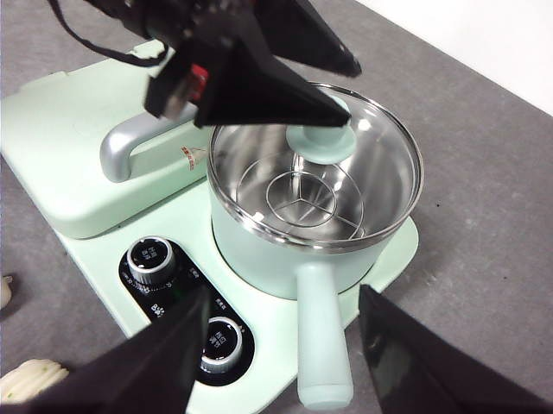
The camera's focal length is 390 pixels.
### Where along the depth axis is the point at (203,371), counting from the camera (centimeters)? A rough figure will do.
Somewhere near 27 cm.

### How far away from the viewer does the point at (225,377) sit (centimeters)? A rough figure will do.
I'd say 27 cm.

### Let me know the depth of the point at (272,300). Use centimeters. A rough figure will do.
Its depth is about 31 cm.

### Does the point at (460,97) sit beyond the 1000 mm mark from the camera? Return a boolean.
false

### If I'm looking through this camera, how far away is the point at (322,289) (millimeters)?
Estimated at 251 mm.

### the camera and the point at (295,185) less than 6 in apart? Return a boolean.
false

